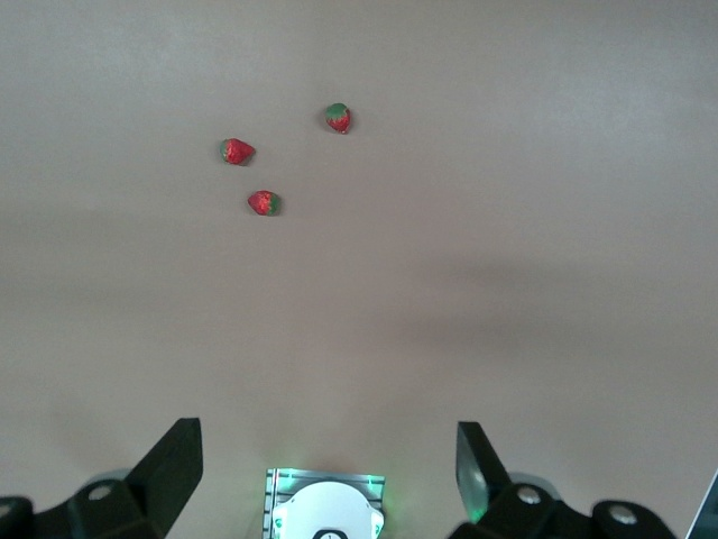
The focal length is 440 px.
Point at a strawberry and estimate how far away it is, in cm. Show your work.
Position in the image: (338, 115)
Opposite edges: (338, 103), (338, 131)
Apparent size = 131 - 103 = 28 px
True size ~ 3.3 cm
Distance = focal length * true size / apparent size = 440 * 3.3 / 28 = 51.9 cm
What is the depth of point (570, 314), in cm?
64.9
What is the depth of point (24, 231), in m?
0.582
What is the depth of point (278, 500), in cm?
72.8
